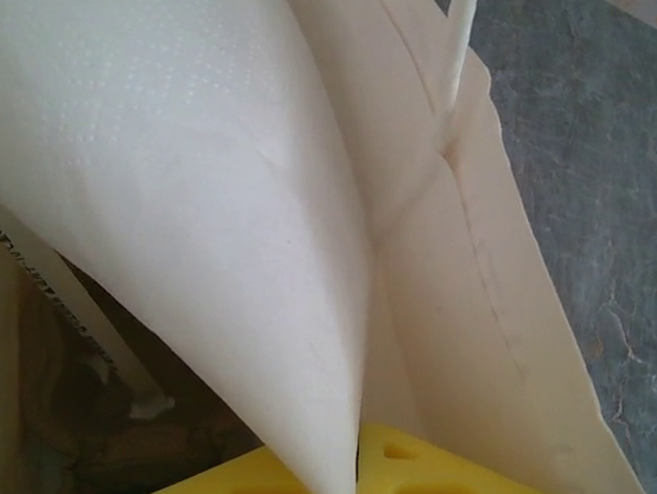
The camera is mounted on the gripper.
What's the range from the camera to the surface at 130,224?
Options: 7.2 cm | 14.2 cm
7.2 cm
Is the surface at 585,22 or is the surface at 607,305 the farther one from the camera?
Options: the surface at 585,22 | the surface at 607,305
the surface at 585,22
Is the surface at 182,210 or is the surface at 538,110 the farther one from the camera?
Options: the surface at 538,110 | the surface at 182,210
the surface at 538,110
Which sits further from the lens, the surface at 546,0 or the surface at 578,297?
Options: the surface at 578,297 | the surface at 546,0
the surface at 546,0
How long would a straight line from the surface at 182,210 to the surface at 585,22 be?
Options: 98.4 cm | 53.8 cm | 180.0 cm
53.8 cm
